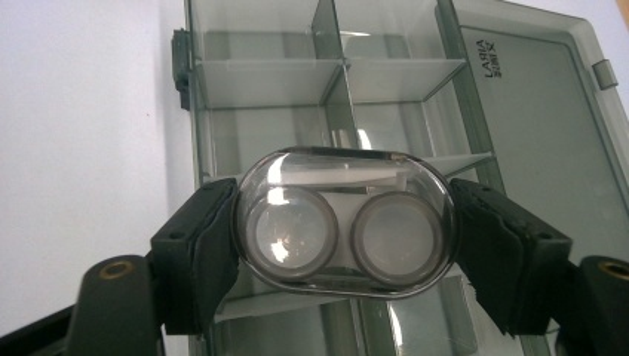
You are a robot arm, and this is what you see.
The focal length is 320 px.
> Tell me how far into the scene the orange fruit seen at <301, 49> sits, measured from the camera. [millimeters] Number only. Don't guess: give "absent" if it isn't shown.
absent
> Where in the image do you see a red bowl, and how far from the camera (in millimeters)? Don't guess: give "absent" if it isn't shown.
absent
